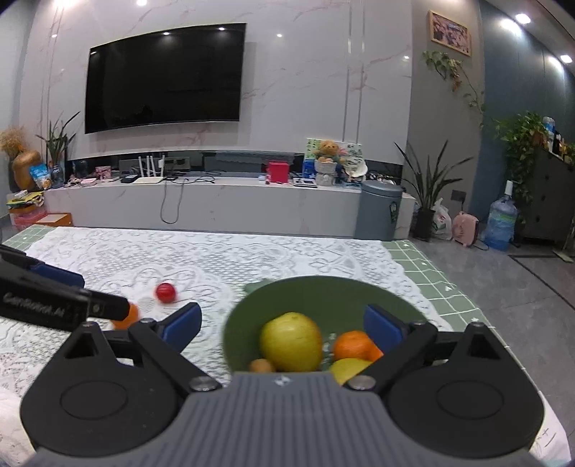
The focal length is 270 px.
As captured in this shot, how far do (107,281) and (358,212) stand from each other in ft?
4.82

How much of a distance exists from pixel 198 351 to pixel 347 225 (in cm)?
152.9

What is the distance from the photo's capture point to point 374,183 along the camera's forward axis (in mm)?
1512

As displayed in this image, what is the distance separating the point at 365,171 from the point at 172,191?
4.204 ft

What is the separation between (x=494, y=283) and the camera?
4.149 feet

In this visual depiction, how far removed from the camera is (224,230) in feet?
5.55

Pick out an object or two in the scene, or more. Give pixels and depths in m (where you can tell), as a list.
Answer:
- small red fruit (165, 292): 0.355 m
- orange (132, 317)
- green checked table (431, 273): 0.499 m
- grey bin (377, 212): 1.452 m
- green bowl (323, 290): 0.306 m

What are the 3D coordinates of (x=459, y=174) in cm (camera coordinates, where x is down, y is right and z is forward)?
(-56.6, 146.9, 186.4)

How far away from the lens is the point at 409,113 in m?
1.68

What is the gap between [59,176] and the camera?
5.213 ft

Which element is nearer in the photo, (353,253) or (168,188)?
(353,253)

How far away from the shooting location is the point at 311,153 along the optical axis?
1.77 metres

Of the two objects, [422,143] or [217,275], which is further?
[422,143]

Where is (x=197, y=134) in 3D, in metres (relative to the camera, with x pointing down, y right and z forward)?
(-0.740, -0.594, 1.689)

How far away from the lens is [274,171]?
66.65 inches

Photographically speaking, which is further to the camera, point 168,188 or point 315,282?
point 168,188

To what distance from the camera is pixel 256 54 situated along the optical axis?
148.2 centimetres

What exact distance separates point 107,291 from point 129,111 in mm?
1691
